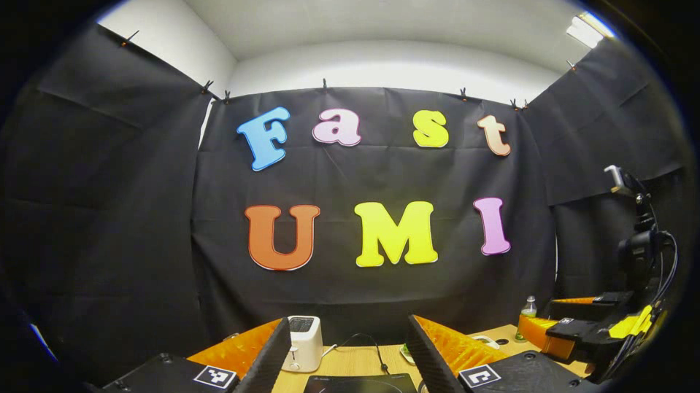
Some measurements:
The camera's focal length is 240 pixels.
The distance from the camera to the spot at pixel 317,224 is 95.2 centimeters.
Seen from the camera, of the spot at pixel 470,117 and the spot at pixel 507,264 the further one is the spot at pixel 470,117.
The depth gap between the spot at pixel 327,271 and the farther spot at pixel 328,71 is 87.5 centimeters.
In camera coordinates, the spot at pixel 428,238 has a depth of 95.0 centimeters.
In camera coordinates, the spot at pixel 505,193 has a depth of 97.4 centimeters.
